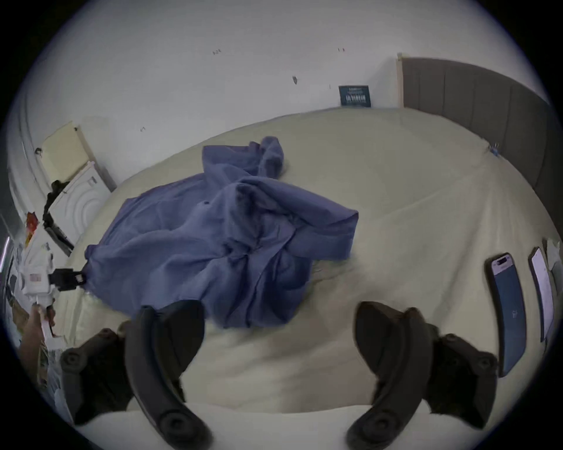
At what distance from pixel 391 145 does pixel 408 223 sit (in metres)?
0.230

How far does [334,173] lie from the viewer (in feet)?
0.818

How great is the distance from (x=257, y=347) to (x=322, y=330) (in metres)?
0.055

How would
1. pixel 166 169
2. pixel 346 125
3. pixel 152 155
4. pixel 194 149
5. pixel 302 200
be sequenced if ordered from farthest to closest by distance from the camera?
1. pixel 152 155
2. pixel 194 149
3. pixel 166 169
4. pixel 346 125
5. pixel 302 200

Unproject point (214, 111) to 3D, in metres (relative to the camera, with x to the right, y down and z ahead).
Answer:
(-0.368, -0.628, 0.734)

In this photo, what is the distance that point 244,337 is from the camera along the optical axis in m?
0.120

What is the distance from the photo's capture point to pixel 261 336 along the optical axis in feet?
0.390

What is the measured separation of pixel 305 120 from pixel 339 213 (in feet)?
1.753

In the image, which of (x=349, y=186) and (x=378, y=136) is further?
(x=378, y=136)

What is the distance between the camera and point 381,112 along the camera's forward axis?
1.649 feet

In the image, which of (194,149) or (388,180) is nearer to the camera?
(388,180)

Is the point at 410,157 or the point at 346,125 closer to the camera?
the point at 410,157

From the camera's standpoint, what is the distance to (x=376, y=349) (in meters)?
0.082

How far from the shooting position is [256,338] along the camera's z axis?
0.118 m

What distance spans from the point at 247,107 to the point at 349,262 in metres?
0.922

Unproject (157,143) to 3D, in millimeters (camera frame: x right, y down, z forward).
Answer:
(-823, -544, 819)

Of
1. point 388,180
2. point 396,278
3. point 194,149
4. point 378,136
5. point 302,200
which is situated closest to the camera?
point 396,278

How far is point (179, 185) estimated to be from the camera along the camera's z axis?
34.7 centimetres

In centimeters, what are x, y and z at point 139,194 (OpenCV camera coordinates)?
(-54.1, -11.9, 47.7)

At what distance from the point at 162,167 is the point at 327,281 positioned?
2.968ft

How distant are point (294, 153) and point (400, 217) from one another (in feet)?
0.812

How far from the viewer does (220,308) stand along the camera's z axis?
150 mm

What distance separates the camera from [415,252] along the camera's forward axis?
5.17 inches
